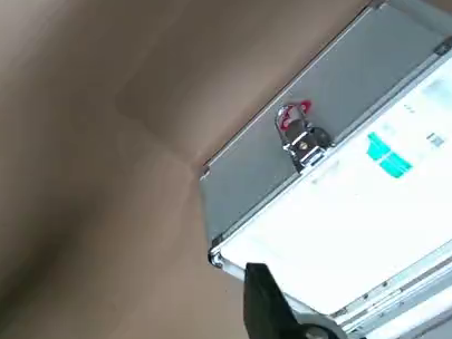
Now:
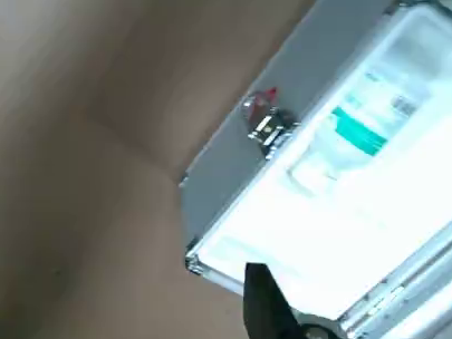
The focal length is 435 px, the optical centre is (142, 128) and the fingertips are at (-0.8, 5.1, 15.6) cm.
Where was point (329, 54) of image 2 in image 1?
[370, 80]
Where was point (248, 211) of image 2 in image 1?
[273, 217]
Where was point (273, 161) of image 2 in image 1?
[305, 175]
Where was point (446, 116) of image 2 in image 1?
out of view
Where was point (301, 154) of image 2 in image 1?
[329, 169]
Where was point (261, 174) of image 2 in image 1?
[292, 187]
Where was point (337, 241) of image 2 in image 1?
[348, 246]
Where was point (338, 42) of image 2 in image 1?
[380, 70]
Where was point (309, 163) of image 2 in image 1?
[336, 178]
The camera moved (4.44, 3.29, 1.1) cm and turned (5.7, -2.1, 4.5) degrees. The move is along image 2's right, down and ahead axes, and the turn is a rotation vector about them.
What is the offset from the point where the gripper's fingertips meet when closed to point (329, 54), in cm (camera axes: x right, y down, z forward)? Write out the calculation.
In image 1: (370, 80)
Lens distortion: small
Without the rotation = (370, 80) rotated by (-5.7, 2.1, -4.5) degrees = (386, 104)
Disparity in x = 386 - 329 = 57 px
Pixels from centre = 386 - 142 = 244 px
Depth = (focal length * move right - pixels from centre * move ahead) / disparity = (435 * 4.44 - 244 * 1.1) / 57 = (1931.4 - 268.4) / 57 = 1663 / 57 = 29.2 cm
Right of the camera ≈ 12.6 cm
Down from the camera ≈ -5.1 cm
Offset = (right, down, depth) - fingertips = (12.6, -5.1, 29.2) - (-0.8, 5.1, 15.6) = (13.4, -10.2, 13.6) cm
Would closing now pinch that exact spot? no
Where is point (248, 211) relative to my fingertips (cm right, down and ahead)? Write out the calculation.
In image 1: (273, 217)
Lens distortion: small
Without the rotation = (273, 217) rotated by (-5.7, 2.1, -4.5) degrees = (303, 253)
Disparity in x = 303 - 248 = 55 px
Pixels from centre = 303 - 142 = 161 px
Depth = (focal length * move right - pixels from centre * move ahead) / disparity = (435 * 4.44 - 161 * 1.1) / 55 = (1931.4 - 177.1) / 55 = 1754.3 / 55 = 31.9 cm
Right of the camera = (x - centre x) * depth / focal length = (248 - 142) * 31.9 / 435 = 7.8 cm
Down from the camera = (y - centre y) * depth / focal length = (211 - 128) * 31.9 / 435 = 6.1 cm
Offset = (right, down, depth) - fingertips = (7.8, 6.1, 31.9) - (-0.8, 5.1, 15.6) = (8.6, 1.0, 16.3) cm
Would closing now pinch that exact spot? no
